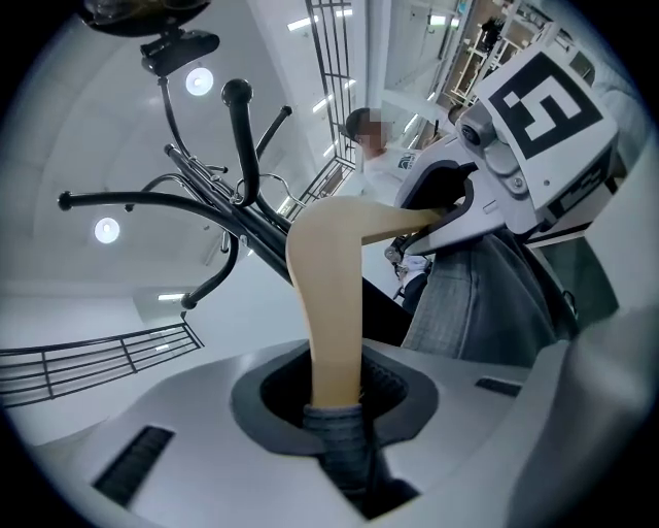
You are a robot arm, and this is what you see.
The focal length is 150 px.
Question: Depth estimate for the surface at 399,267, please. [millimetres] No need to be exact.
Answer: 2050 millimeters

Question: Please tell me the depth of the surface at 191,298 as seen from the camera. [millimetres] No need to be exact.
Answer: 152 millimeters

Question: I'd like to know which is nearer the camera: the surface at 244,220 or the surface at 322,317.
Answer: the surface at 322,317

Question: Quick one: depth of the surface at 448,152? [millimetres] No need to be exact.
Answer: 98 millimeters

